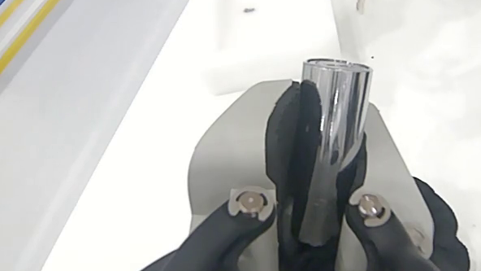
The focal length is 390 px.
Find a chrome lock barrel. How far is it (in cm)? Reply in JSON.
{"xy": [339, 117], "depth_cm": 10.7}
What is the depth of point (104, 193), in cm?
42.1
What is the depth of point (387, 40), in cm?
43.9
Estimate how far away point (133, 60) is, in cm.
157.7
